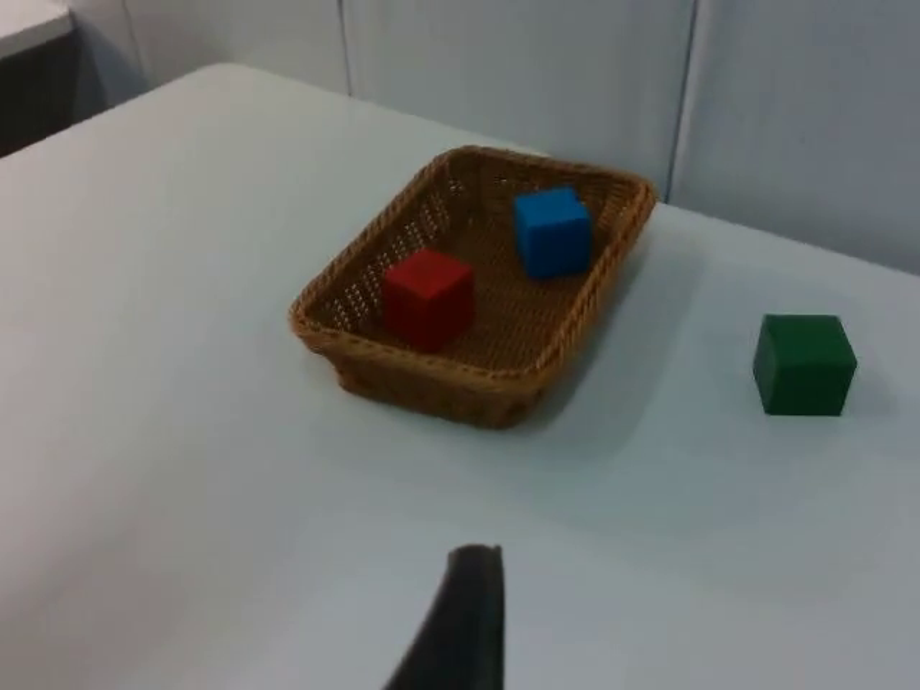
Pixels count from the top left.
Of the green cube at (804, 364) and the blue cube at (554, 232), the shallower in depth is the green cube.
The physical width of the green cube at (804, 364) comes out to 69 millimetres.
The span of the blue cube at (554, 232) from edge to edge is 62 millimetres.
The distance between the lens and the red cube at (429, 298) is 606 millimetres.
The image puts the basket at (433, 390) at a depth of 572 millimetres.
